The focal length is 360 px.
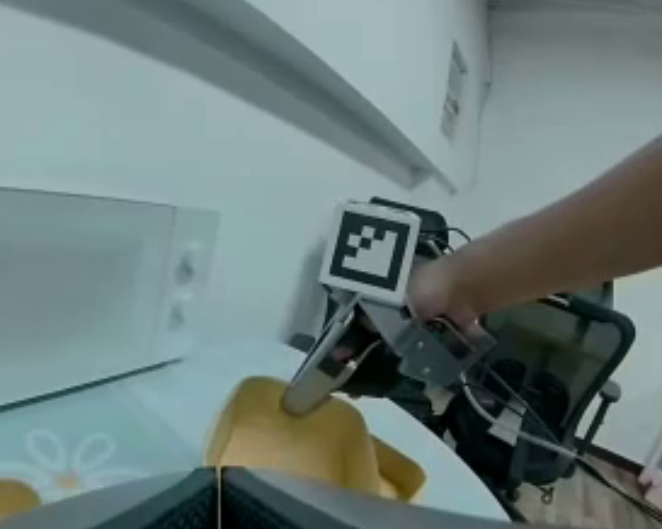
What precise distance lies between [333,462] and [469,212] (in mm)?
2937

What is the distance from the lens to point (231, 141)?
1.000 meters

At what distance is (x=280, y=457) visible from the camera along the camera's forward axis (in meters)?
0.287

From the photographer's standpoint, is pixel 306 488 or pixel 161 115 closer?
pixel 306 488

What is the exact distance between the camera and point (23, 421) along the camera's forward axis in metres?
0.284

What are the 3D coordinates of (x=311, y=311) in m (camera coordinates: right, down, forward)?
(-0.083, 0.213, 1.674)

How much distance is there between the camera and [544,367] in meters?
1.237

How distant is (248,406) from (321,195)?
124.9 centimetres

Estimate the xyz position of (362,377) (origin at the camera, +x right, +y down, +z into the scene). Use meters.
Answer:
(0.029, 0.095, 0.313)

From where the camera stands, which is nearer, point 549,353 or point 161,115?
point 161,115

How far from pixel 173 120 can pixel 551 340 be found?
4.373 ft

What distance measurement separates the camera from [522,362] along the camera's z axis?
4.192ft

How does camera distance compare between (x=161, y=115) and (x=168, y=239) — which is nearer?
(x=168, y=239)

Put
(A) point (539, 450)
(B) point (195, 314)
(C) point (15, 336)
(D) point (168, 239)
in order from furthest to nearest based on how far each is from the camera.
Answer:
(A) point (539, 450)
(B) point (195, 314)
(D) point (168, 239)
(C) point (15, 336)

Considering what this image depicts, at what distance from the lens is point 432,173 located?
2397mm

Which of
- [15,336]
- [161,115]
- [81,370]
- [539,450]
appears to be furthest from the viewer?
[539,450]

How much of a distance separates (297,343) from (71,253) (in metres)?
0.889

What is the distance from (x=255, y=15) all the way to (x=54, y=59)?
48.4 centimetres

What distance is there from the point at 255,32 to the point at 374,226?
869 millimetres

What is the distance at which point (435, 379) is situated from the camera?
11.95 inches

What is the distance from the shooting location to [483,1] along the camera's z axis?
104.89 inches

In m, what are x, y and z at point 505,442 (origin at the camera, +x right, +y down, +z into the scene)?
(0.642, 0.601, 1.233)

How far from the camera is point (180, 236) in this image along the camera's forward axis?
470mm
